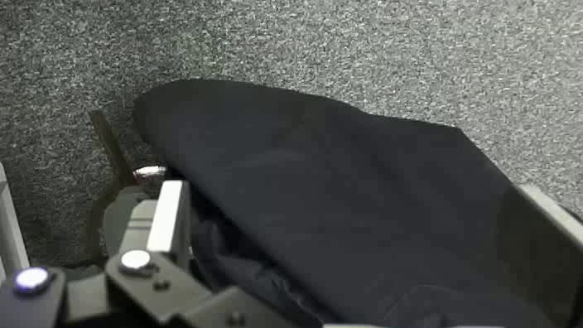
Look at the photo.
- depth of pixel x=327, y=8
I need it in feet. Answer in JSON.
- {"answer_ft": 4.3}
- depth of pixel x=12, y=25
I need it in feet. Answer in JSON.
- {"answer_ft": 3.6}
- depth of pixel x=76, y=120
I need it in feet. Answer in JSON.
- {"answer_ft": 3.9}
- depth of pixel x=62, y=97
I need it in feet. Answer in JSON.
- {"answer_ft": 3.8}
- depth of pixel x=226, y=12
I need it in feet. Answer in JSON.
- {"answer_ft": 4.1}
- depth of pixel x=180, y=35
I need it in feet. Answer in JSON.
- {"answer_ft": 4.0}
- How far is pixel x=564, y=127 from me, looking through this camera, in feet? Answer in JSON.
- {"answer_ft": 5.3}
